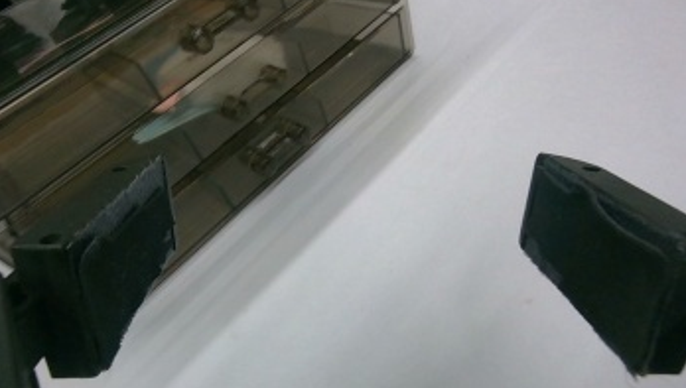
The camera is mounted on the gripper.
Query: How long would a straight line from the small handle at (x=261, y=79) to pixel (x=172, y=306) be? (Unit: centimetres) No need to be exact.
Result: 11 centimetres
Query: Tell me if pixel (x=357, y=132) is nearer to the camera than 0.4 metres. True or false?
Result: true
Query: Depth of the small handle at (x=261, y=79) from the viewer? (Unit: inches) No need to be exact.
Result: 8 inches
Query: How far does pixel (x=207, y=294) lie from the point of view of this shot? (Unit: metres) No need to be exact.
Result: 0.19 metres
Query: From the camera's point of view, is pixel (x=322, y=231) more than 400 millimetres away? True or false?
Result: false
